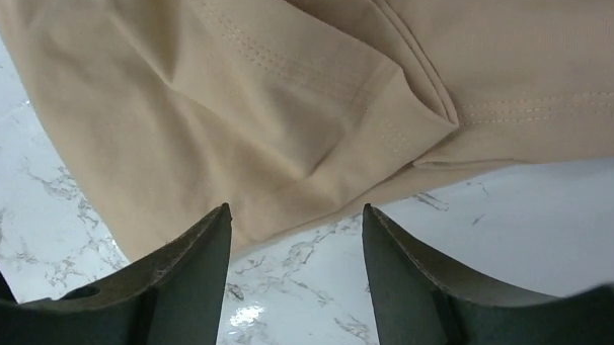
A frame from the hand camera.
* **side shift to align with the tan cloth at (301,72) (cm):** right by 0.2
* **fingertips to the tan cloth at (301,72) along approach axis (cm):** 3.8
